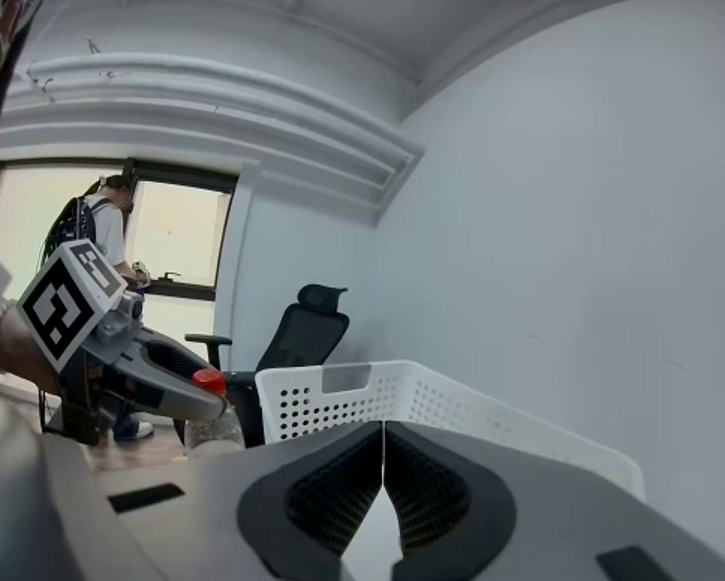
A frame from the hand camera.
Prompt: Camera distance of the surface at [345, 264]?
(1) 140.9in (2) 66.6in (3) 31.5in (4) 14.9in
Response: (2) 66.6in

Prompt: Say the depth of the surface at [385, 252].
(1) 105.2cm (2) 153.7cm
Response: (2) 153.7cm

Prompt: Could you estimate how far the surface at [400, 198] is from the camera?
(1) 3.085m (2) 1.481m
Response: (2) 1.481m

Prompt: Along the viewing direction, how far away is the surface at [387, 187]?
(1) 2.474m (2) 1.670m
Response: (2) 1.670m

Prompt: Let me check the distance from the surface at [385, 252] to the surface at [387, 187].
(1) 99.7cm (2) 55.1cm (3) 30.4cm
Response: (2) 55.1cm

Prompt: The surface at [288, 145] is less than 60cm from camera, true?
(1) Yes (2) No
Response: (2) No

